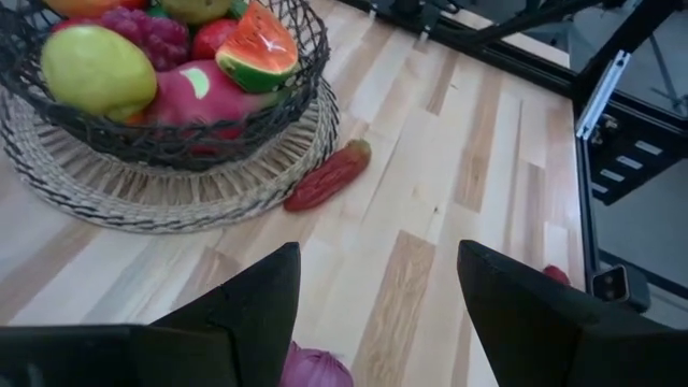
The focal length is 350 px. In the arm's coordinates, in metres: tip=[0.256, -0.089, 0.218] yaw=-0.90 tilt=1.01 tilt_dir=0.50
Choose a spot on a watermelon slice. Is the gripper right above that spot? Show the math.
Watermelon slice: at (256, 55)
Where the gripper would land: (302, 362)
Gap right in the picture ≈ -0.072 m
Gap up in the picture ≈ 0.258 m
Picture right, in the arm's axes = (cos(yaw), sin(yaw)) = (cos(-0.90), sin(-0.90)) = (0.622, -0.783)
Picture up, in the arm's axes = (-sin(yaw), cos(yaw)) = (0.783, 0.622)
Move = gap right × picture right + gap up × picture up = -0.072 × (0.622, -0.783) + 0.258 × (0.783, 0.622) = (0.157, 0.217) m
Goal = tip + move = (0.256, -0.089) + (0.157, 0.217) = (0.413, 0.128) m
Length of the move = √(0.157² + 0.217²) = 0.268 m
Lined up (within 0.02 m)? 0.268 ≥ 0.02, so no
